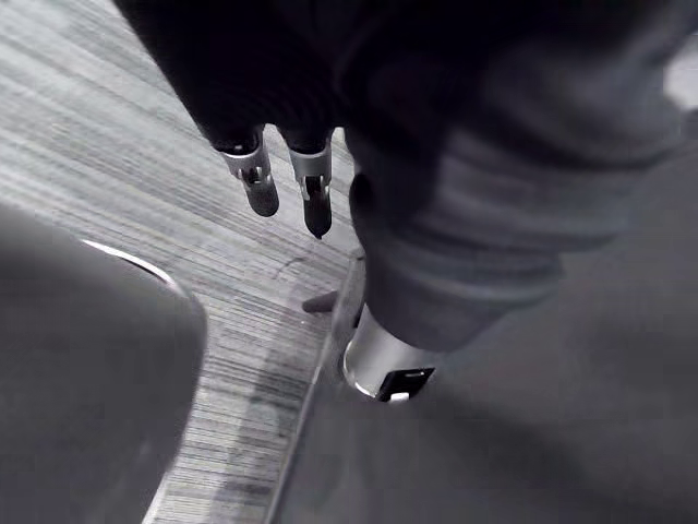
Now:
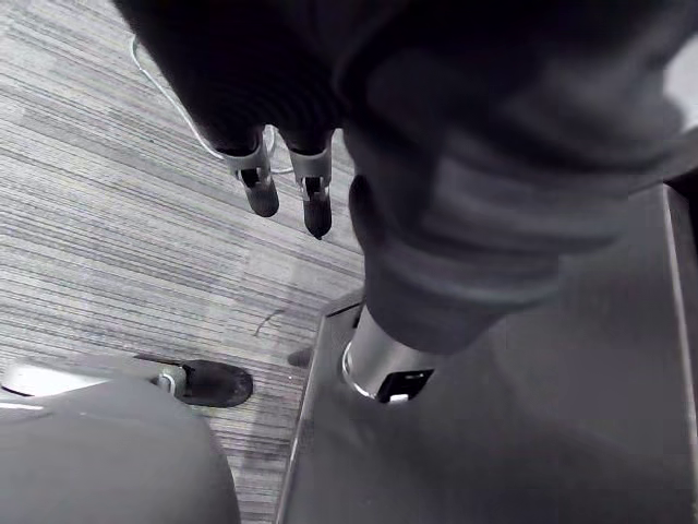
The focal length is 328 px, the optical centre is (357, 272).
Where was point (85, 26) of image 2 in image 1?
out of view
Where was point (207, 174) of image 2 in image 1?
hidden
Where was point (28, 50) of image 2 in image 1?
out of view
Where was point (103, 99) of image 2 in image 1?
hidden
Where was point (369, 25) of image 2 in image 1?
on the gripper
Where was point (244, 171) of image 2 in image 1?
on the gripper
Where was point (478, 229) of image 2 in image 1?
on the gripper
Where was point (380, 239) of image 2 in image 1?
on the gripper
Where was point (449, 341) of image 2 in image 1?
on the gripper
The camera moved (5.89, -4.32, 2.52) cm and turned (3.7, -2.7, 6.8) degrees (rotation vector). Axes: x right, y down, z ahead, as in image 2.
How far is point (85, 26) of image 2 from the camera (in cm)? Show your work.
Same point in image 1: out of view, so can't triangulate
Estimated depth ~ 55.0 cm
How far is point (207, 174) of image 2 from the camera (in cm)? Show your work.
Same point in image 1: hidden, so can't triangulate
Estimated depth ~ 58.8 cm
